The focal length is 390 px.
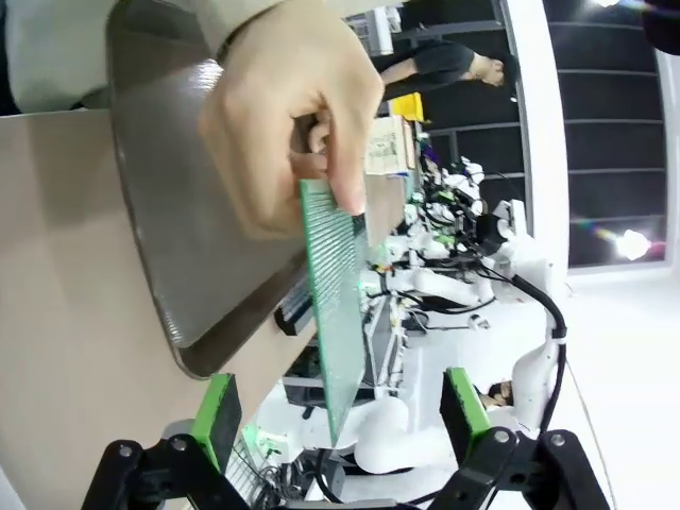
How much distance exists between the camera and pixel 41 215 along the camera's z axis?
328 millimetres

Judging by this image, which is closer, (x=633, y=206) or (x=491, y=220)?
(x=491, y=220)

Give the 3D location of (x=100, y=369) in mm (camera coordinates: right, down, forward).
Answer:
(-297, 134, 396)

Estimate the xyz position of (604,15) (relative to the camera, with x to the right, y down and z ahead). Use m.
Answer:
(4.037, -3.757, 3.984)

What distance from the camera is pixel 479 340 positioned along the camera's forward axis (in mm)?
4495

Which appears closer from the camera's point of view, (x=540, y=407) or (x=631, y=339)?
(x=540, y=407)

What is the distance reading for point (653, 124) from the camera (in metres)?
4.203

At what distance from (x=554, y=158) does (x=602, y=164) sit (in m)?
0.818

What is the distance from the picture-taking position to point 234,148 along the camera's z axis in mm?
173

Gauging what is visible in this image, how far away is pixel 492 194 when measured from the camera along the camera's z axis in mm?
5571

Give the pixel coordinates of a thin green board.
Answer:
[337, 309]

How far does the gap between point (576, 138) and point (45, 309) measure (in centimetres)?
615.9

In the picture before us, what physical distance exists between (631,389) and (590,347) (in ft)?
2.761

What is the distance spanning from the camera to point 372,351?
2.043m

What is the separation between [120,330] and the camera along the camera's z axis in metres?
0.436

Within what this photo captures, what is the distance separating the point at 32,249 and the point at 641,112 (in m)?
6.665

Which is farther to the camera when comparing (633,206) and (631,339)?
(633,206)

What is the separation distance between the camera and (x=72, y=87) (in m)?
0.400
